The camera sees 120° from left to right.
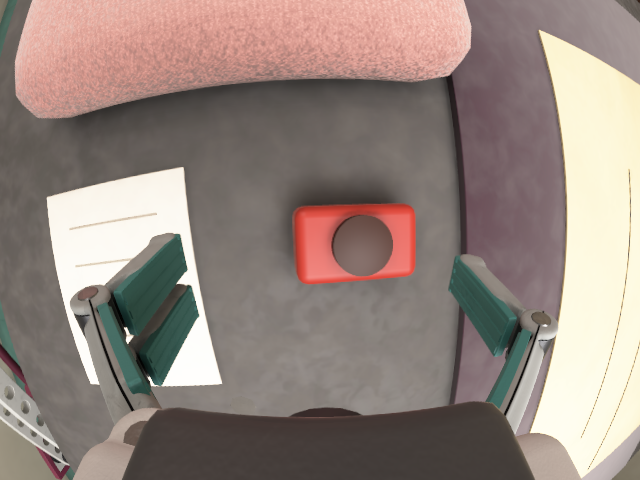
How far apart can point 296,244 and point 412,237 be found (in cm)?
12.1

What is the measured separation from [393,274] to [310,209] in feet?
0.362

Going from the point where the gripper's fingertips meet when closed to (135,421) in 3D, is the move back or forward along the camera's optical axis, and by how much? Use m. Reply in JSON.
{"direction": "back", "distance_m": 0.092}

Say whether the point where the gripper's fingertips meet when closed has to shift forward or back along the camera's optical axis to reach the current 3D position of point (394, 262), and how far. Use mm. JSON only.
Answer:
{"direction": "forward", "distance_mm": 179}

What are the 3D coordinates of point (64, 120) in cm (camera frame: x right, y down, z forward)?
(-35.0, -16.4, 29.1)

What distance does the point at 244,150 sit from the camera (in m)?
0.334

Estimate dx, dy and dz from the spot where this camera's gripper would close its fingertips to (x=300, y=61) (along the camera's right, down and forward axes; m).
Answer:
(-0.019, -0.183, 0.119)

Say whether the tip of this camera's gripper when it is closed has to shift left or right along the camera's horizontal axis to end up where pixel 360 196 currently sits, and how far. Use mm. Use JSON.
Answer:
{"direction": "right", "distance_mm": 48}

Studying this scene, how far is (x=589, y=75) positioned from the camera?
14.57 inches

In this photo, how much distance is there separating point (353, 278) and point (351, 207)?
0.072 m

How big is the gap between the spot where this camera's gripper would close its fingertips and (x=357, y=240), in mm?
159

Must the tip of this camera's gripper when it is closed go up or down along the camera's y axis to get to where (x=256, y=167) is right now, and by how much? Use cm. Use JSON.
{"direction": "up", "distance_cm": 9.9}

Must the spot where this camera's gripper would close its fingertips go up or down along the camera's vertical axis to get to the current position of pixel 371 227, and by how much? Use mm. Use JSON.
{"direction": "up", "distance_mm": 28}

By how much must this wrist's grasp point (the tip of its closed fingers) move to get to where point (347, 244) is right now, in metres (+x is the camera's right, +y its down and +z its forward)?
(0.025, -0.012, 0.153)

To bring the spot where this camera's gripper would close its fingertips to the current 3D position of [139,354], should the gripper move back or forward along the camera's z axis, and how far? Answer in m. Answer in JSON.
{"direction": "back", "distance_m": 0.042}

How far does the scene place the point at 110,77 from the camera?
0.696ft

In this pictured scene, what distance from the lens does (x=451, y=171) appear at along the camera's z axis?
14.63 inches

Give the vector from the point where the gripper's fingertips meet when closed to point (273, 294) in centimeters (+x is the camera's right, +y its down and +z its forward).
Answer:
(-5.6, 4.9, 22.6)

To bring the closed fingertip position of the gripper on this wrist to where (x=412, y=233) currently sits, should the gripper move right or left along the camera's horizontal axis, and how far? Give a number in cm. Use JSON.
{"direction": "right", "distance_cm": 9.7}

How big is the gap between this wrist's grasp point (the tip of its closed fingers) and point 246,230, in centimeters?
23.1
